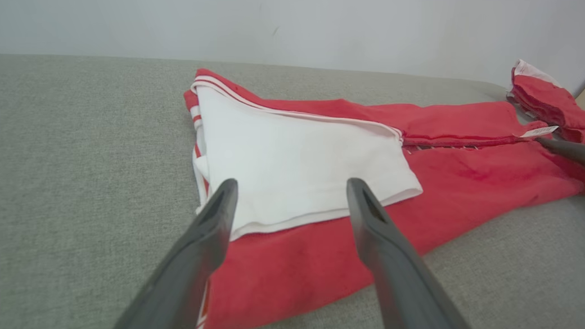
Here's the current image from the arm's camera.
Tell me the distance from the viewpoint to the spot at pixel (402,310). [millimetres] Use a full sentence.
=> The estimated depth of the spot at pixel (402,310) from the camera is 62 mm.
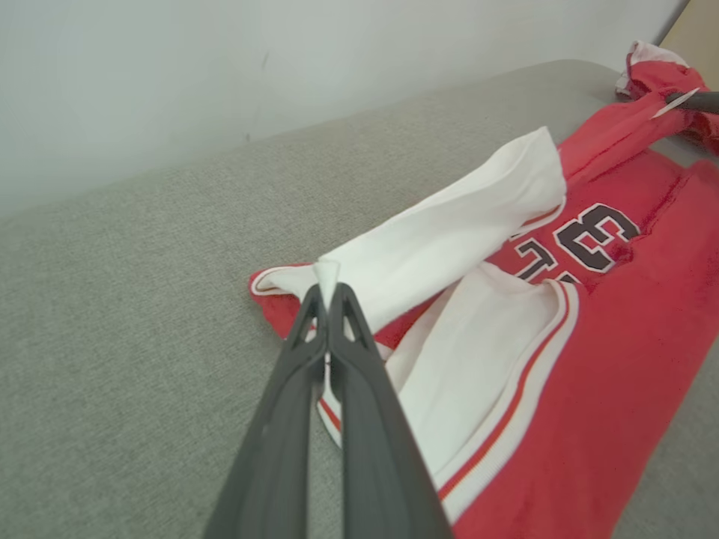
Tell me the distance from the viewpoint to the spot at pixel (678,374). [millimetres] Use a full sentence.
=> The estimated depth of the spot at pixel (678,374) from the camera is 199 mm.
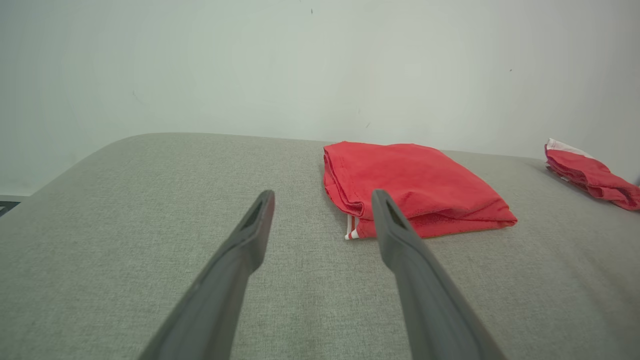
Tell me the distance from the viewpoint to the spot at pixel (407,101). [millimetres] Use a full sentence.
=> The estimated depth of the spot at pixel (407,101) from the camera is 641 mm.
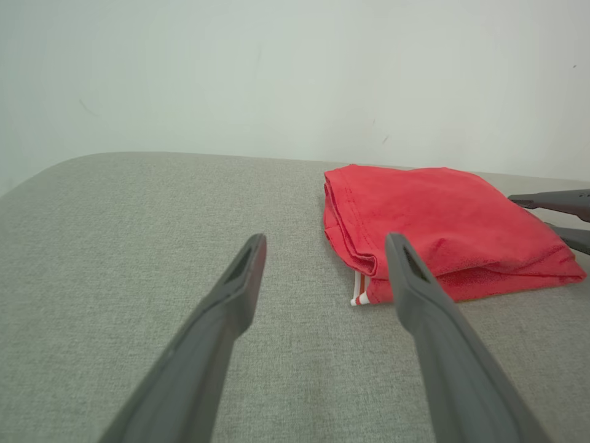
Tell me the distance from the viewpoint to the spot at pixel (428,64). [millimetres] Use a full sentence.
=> The estimated depth of the spot at pixel (428,64) from the camera is 531 mm.
